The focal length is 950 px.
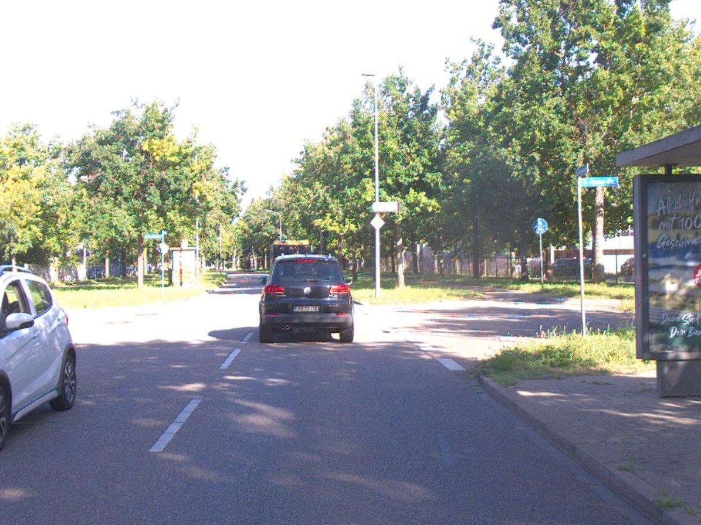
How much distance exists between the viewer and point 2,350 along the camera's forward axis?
8.33 m

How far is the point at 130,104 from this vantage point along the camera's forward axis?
5076cm

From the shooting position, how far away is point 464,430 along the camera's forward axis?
897 centimetres

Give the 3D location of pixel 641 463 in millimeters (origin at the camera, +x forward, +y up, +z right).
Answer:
(7167, -1449, 2196)

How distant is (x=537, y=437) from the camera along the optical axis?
8.81 metres

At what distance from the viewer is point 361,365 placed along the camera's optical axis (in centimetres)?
1430

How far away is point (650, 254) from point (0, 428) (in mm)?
6568

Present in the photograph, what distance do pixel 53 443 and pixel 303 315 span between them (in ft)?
29.5

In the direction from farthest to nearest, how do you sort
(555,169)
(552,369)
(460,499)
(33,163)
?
(33,163) → (555,169) → (552,369) → (460,499)

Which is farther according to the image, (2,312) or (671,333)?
(2,312)

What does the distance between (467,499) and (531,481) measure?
0.75 m

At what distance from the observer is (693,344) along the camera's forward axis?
394 inches

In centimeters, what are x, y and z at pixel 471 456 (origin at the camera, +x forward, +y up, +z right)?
(787, -154, 101)

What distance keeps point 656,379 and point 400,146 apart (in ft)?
103

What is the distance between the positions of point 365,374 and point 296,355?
2.66 meters

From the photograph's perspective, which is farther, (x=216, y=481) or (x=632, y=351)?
(x=632, y=351)

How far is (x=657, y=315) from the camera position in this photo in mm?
10025

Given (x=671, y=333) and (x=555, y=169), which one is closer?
(x=671, y=333)

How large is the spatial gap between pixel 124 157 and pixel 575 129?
23.6m

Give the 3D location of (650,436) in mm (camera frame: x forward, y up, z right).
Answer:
(8113, -1419, 2560)

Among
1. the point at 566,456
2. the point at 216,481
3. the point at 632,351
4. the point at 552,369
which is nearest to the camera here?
the point at 216,481

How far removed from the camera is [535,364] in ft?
42.4

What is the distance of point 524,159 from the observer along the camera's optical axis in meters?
38.5
